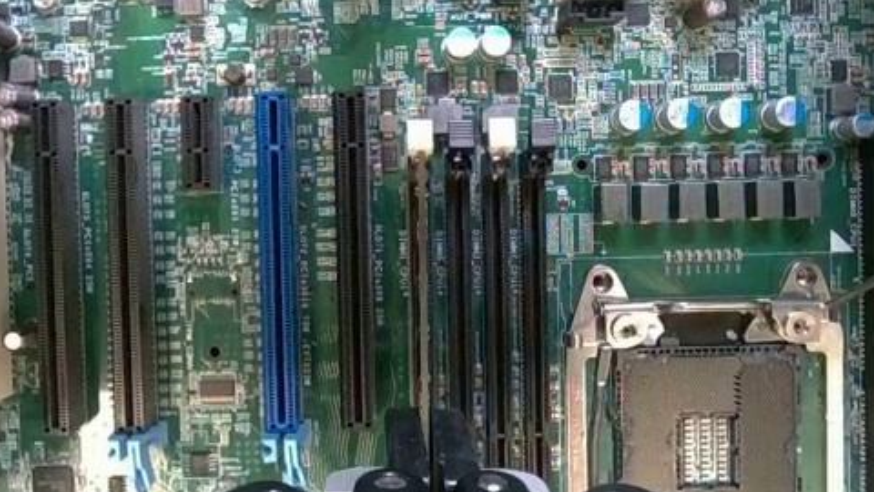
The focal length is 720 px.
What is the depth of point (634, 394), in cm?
19.7
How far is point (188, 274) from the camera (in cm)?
20.2
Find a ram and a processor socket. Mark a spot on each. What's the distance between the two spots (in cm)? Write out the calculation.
Ram: at (419, 285), depth ≈ 19.7 cm
Processor socket: at (707, 430), depth ≈ 19.7 cm
Difference in the image plane ≈ 8.9 cm
Depth difference = 19.7 − 19.7 = 0.0 cm
Distance = √(difference in the image plane² + depth difference²) = √(8.9² + 0.0²) = 8.9 cm
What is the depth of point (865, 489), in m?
0.198
